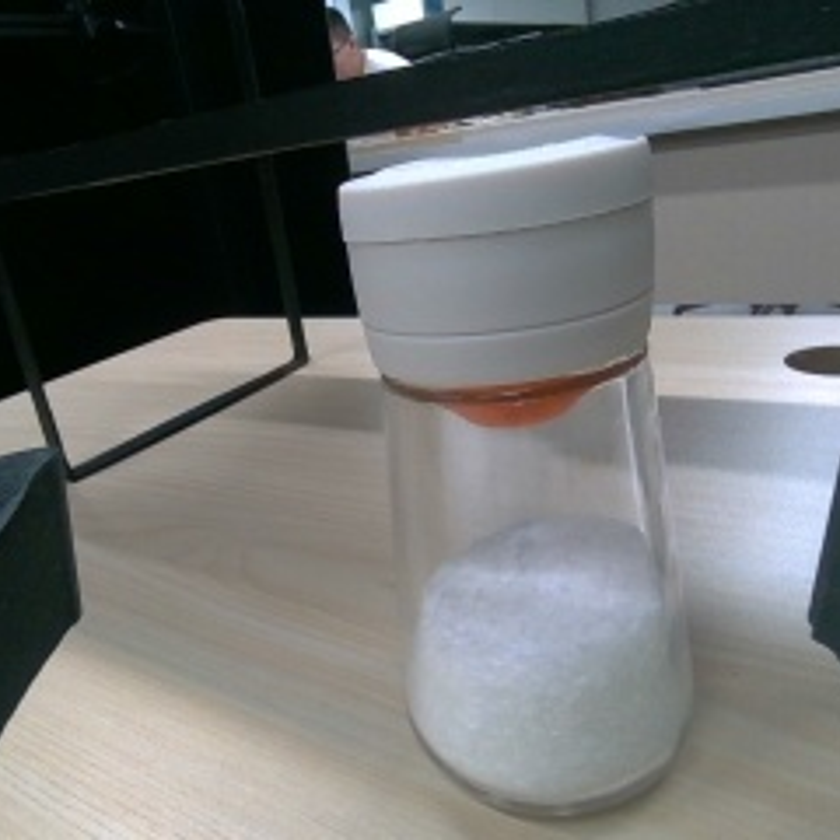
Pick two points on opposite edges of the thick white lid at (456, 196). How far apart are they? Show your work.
True span: about 5.2 cm
Opposite edges: (339, 213), (648, 169)
Span in pixels = sqrt((648 - 339)^2 + (213 - 169)^2) = 312 px
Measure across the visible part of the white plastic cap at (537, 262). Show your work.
True span: about 5.2 cm
Opposite edges: (354, 288), (652, 246)
Span in pixels = sqrt((652 - 354)^2 + (288 - 246)^2) = 301 px
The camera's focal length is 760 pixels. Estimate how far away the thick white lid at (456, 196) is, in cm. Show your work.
Depth = focal length * true span / span in pixels = 760 * 5.2 / 312 = 12.7 cm
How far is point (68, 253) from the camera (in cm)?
142.7
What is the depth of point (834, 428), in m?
0.321
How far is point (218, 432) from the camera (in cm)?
42.9
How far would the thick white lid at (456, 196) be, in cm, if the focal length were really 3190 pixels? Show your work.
Depth = focal length * true span / span in pixels = 3190 * 5.2 / 312 = 53.2 cm
